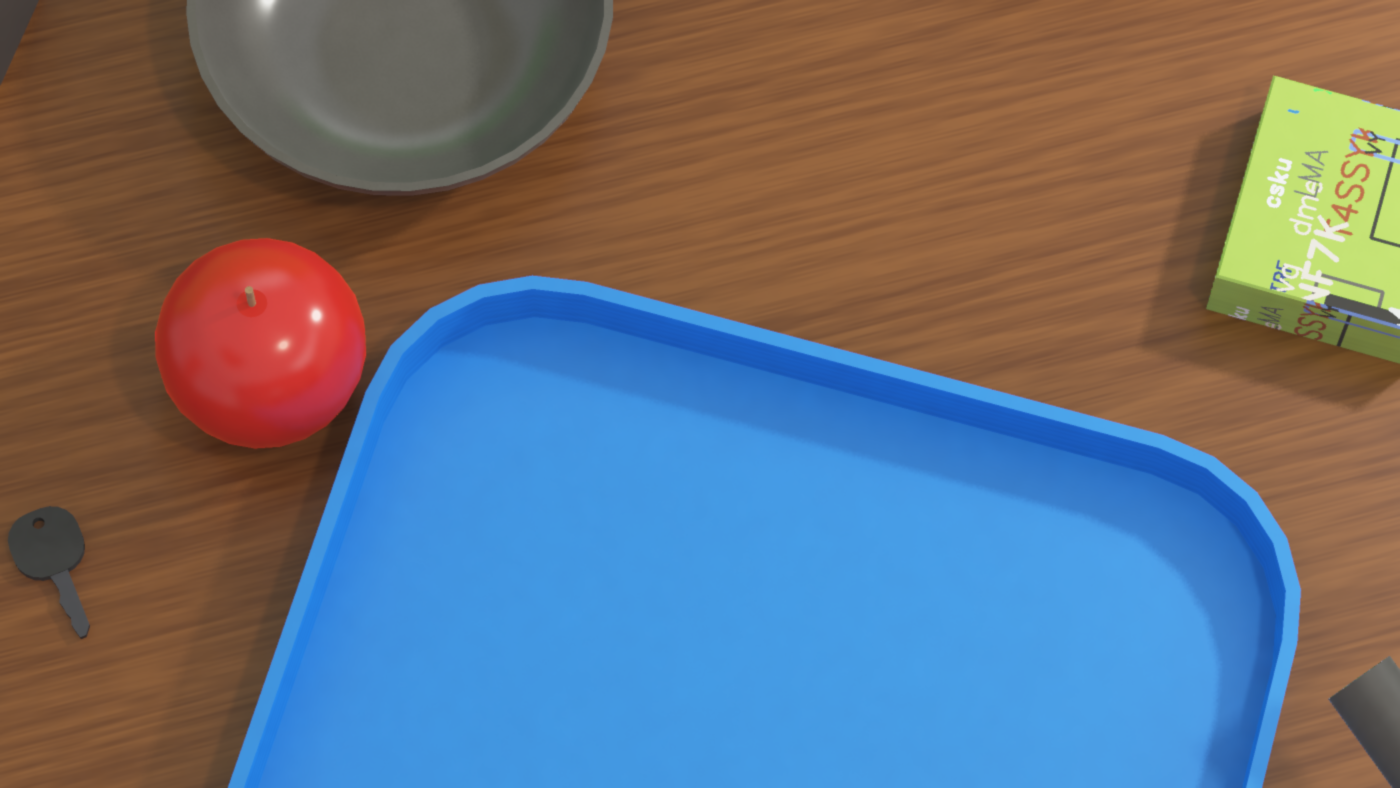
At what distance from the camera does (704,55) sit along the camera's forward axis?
1.387m

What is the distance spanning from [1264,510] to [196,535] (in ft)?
1.127

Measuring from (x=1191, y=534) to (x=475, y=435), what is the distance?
9.24 inches

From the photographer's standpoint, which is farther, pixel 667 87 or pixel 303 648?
pixel 667 87

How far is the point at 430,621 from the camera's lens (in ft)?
4.272

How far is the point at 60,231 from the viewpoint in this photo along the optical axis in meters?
1.359

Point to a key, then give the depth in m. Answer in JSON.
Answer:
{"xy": [51, 556], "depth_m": 1.310}

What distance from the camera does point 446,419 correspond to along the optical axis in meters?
1.330

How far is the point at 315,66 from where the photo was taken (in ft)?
4.525

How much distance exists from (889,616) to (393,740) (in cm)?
16.3

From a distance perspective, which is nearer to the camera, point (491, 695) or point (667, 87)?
point (491, 695)

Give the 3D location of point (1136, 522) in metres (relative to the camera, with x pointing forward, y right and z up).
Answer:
(1.318, 0.141, -0.042)

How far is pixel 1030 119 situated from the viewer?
1378 mm

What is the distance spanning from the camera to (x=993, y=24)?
1392 mm

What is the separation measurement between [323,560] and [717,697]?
0.132m

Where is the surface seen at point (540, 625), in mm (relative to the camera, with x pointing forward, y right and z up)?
(1302, -51, -74)

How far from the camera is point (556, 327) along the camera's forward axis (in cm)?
134.3
